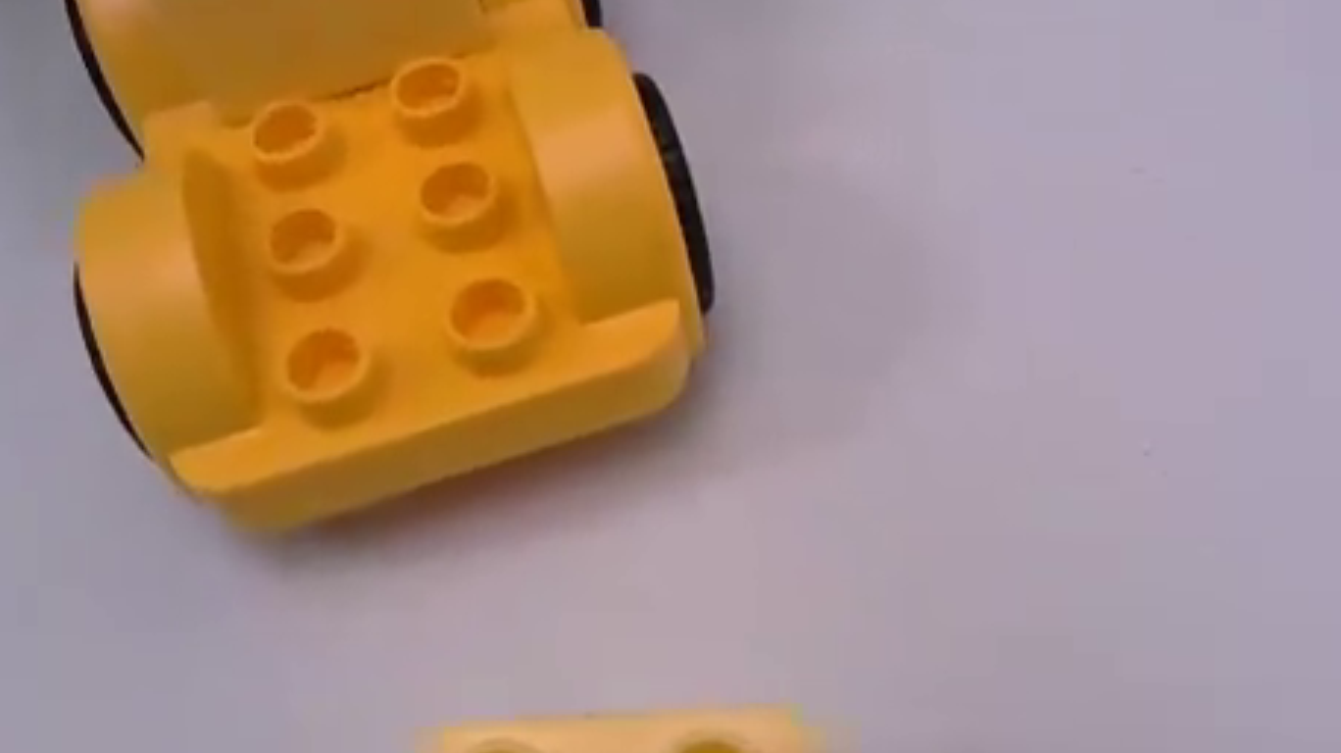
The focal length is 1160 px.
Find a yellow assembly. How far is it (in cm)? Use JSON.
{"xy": [398, 257], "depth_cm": 11.7}
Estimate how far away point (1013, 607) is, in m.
0.113
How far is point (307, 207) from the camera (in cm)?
11.6
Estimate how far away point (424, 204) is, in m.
0.115
